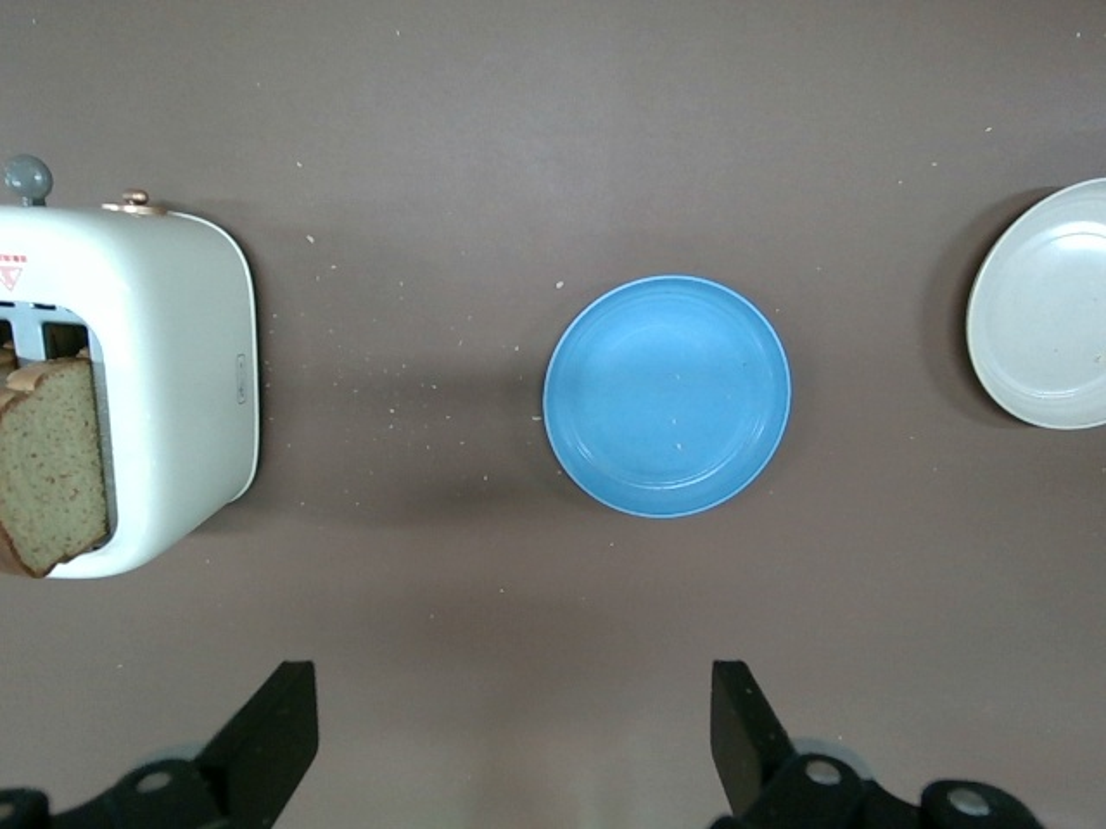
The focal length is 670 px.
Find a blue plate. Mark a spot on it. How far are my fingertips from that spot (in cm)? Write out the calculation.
Where the fingertips would meet: pixel (516, 674), depth ≈ 16.4 cm
Blue plate: pixel (666, 405), depth ≈ 55.7 cm
Forward = object depth - fingertip depth = 55.7 - 16.4 = 39.3 cm
Right of the fingertips ≈ 9.9 cm
Down from the fingertips ≈ -7.6 cm
Distance = sqrt(forward^2 + right^2 + down^2) = sqrt(39.3^2 + 9.9^2 + (-7.6)^2) = 41.2 cm
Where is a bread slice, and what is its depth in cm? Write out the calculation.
Location: (52, 465)
Edges: (54, 360), (54, 565)
Size in the image = 565 - 360 = 205 px
Physical size ≈ 11.2 cm
Depth = focal length * physical size / size in the image = 670 * 11.2 / 205 = 36.6 cm
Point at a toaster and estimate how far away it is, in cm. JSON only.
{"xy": [140, 284], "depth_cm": 38.0}
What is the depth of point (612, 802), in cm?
66.5
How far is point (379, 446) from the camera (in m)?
0.565
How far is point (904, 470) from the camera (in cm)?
58.4
